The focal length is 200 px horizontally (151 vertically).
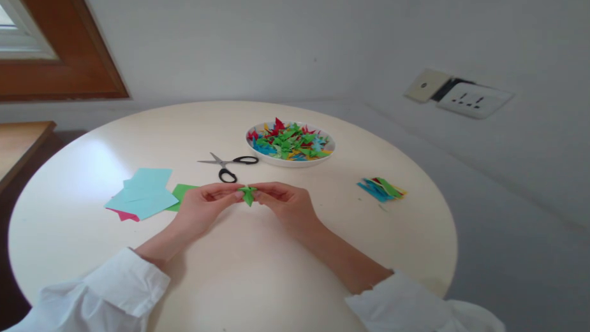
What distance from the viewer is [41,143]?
38.1 cm

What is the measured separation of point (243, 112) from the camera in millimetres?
603

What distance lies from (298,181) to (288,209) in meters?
0.15

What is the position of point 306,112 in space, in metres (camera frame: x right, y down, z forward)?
(0.028, -0.215, 0.677)

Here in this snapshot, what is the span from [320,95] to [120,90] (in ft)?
2.31

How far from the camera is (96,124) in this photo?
0.52 m

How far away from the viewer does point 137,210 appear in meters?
0.27

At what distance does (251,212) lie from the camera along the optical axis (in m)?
0.32

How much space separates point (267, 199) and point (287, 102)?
0.69m

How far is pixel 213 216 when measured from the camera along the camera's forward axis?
239 mm

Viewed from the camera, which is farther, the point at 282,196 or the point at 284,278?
the point at 282,196

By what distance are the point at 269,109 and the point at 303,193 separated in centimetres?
45.4

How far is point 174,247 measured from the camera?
0.20 m

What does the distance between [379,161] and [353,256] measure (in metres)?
0.33

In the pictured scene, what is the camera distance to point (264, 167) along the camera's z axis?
0.43m

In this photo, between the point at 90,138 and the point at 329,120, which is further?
the point at 329,120

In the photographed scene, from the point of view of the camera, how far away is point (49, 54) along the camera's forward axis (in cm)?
39.3

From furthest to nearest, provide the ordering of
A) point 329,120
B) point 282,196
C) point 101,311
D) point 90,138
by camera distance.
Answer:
1. point 329,120
2. point 90,138
3. point 282,196
4. point 101,311

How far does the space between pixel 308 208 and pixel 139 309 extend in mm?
233

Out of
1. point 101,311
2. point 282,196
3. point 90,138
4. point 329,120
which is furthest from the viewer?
point 329,120

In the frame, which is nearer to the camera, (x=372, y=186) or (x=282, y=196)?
(x=282, y=196)

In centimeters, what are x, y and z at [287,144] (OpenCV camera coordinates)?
(-1.8, -5.6, 42.9)

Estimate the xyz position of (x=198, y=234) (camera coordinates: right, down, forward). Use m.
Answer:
(-0.118, 0.114, 0.227)
